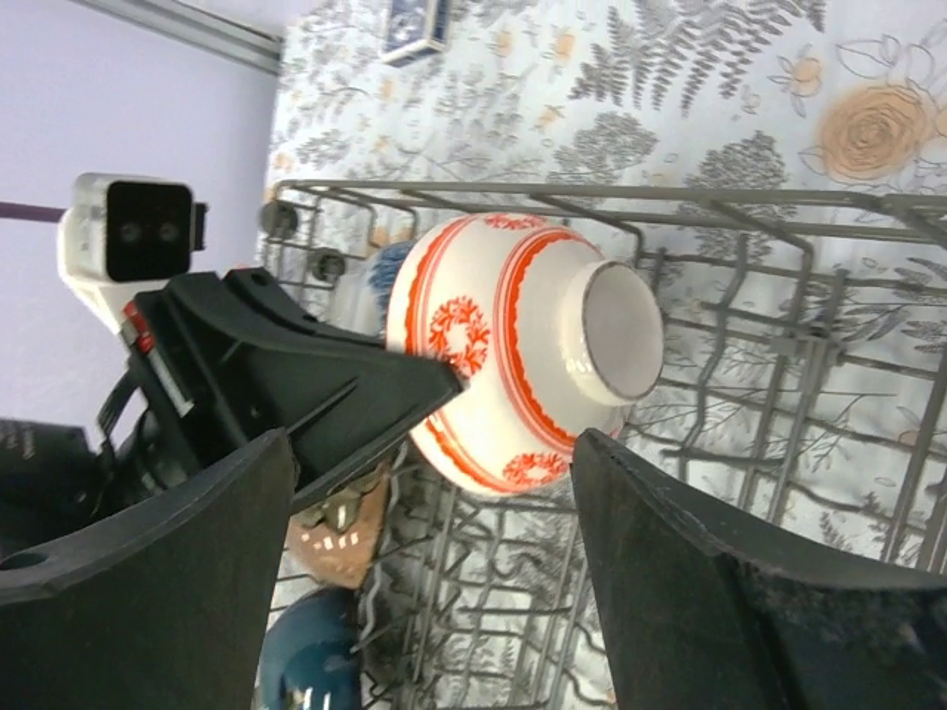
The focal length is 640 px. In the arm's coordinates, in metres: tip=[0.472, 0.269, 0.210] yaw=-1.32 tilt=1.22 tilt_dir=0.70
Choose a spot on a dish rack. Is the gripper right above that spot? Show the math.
Dish rack: pixel (780, 296)
Where the gripper would land: (791, 441)
Offset right in the picture: about 0.000 m
Offset up in the picture: about 0.065 m
Picture right, in the arm's axes = (cos(yaw), sin(yaw)) = (cos(-1.32), sin(-1.32)) = (0.248, -0.969)
Picture up, in the arm's axes = (-sin(yaw), cos(yaw)) = (0.969, 0.248)
Move = offset right * picture right + offset up * picture up = 0.000 * (0.248, -0.969) + 0.065 * (0.969, 0.248) = (0.063, 0.016) m
Target = tip + move = (0.472, 0.269) + (0.063, 0.016) = (0.535, 0.285) m
Length of the move = sqrt(0.063^2 + 0.016^2) = 0.065 m
Lined up (within 0.02 m)? 0.065 >= 0.02, so no
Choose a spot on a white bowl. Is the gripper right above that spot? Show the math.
White bowl: pixel (514, 303)
Where the gripper would land: (791, 441)
Offset right in the picture: about -0.023 m
Offset up in the picture: about 0.045 m
Picture right, in the arm's axes = (cos(yaw), sin(yaw)) = (cos(-1.32), sin(-1.32)) = (0.248, -0.969)
Picture up, in the arm's axes = (-sin(yaw), cos(yaw)) = (0.969, 0.248)
Move = offset right * picture right + offset up * picture up = -0.023 * (0.248, -0.969) + 0.045 * (0.969, 0.248) = (0.038, 0.033) m
Target = tip + move = (0.472, 0.269) + (0.038, 0.033) = (0.510, 0.302) m
Length of the move = sqrt(0.038^2 + 0.033^2) = 0.050 m
Lined up (within 0.02 m)? 0.050 >= 0.02, so no
